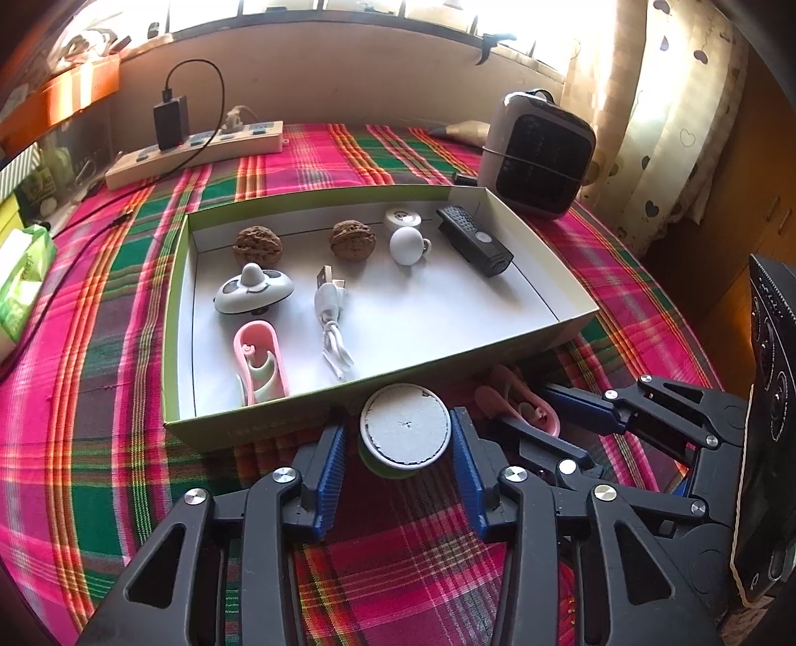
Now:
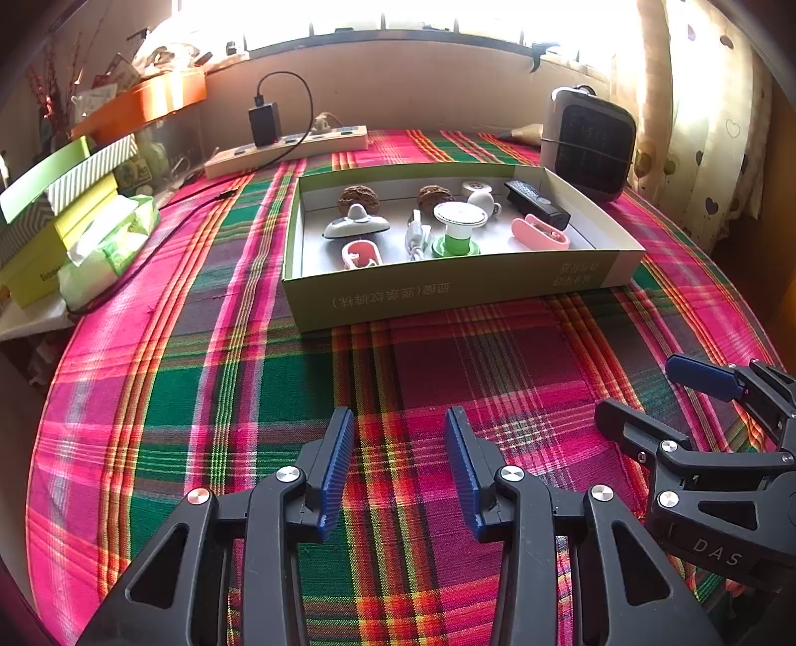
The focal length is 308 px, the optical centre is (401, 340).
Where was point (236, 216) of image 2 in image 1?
[127, 256]
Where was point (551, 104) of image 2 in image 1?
[502, 109]
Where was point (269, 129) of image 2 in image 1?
[174, 130]
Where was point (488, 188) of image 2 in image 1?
[416, 218]
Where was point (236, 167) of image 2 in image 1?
[137, 175]
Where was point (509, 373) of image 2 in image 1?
[438, 491]
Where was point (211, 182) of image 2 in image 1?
[111, 195]
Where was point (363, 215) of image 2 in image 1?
[260, 279]
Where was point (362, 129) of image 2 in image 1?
[277, 127]
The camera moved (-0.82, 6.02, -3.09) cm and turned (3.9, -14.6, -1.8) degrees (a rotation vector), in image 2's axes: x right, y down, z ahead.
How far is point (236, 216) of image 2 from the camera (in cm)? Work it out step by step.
Same point in image 1: (127, 256)
Lens distortion: too large to triangulate
Depth: about 25.4 cm
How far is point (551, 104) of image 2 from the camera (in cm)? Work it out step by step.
Same point in image 1: (502, 109)
Lens distortion: too large to triangulate
Depth: about 23.6 cm
